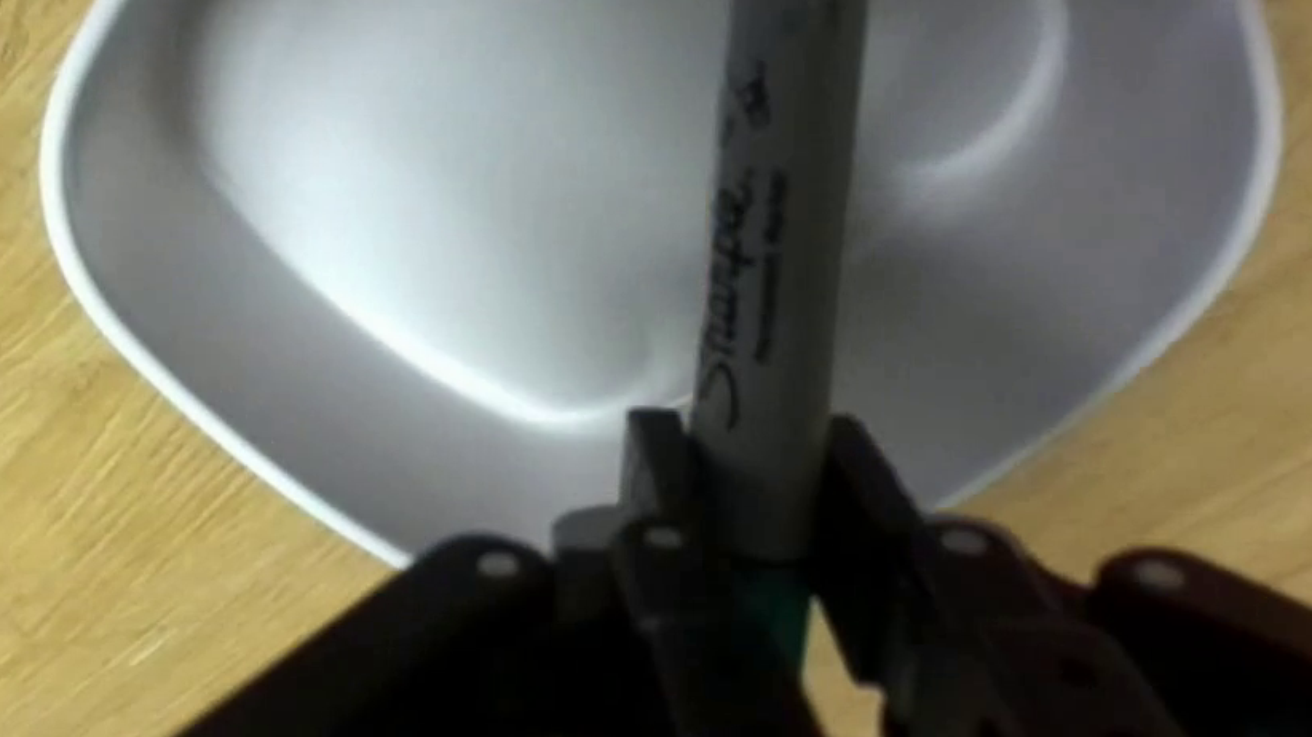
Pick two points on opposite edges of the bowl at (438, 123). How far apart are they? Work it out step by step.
Real size ~ 19.5 cm
Edges: (40, 185), (1274, 185)
Size in pixels = 1274 - 40 = 1234 px
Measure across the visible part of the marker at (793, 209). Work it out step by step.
Real size ~ 1.6 cm
Edges: (714, 202), (845, 215)
Size in pixels = sqrt((845 - 714)**2 + (215 - 202)**2) = 132 px
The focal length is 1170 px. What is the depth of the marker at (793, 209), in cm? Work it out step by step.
Distance from the camera = focal length * real size / size in pixels = 1170 * 1.6 / 132 = 14.2 cm
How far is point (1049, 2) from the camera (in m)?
0.233
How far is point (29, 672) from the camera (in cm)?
33.1
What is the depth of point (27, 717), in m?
0.341
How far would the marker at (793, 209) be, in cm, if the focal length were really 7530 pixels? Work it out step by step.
Distance from the camera = focal length * real size / size in pixels = 7530 * 1.6 / 132 = 91.3 cm
